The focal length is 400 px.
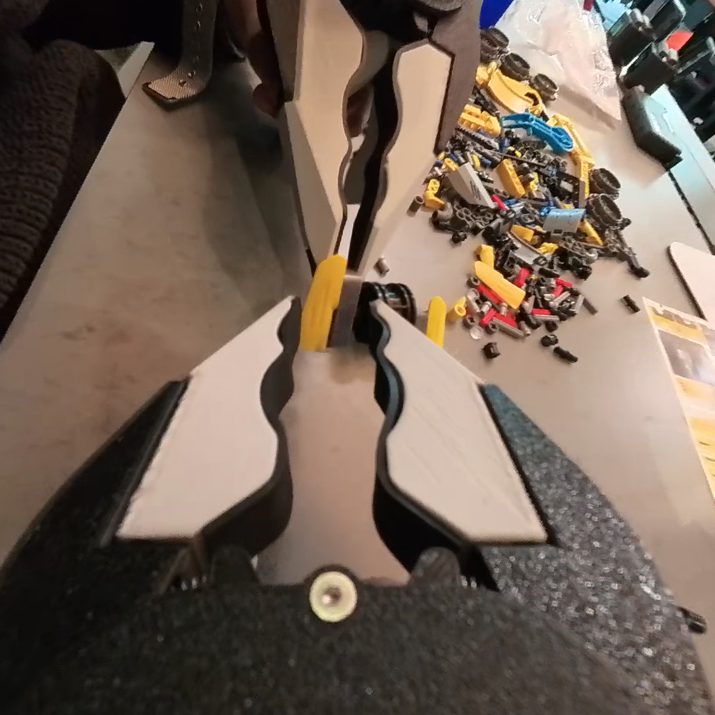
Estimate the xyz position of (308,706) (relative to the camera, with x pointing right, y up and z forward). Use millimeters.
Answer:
(-5, -37, 44)

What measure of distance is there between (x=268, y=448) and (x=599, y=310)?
12.54 inches

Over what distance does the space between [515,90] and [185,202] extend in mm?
391

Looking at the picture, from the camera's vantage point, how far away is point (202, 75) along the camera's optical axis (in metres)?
0.227

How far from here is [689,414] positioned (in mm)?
304

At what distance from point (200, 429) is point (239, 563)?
0.031m

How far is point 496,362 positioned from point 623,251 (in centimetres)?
21.7

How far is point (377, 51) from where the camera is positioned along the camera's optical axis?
0.548 feet

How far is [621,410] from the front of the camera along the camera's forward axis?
273mm

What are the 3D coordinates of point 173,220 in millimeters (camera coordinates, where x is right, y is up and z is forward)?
(-90, 67, 189)

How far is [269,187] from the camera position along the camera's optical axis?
224 mm

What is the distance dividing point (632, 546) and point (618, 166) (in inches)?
21.48

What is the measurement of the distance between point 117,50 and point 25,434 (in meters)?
0.253

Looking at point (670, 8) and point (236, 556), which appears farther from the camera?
point (670, 8)

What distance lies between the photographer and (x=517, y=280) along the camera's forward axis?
27.6 cm

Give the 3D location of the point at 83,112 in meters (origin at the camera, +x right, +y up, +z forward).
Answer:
(-0.135, 0.122, 0.187)

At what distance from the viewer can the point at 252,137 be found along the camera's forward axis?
0.773 feet

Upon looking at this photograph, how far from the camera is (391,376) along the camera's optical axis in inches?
4.04

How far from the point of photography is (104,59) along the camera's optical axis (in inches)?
8.43

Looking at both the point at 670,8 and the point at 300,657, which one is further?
the point at 670,8
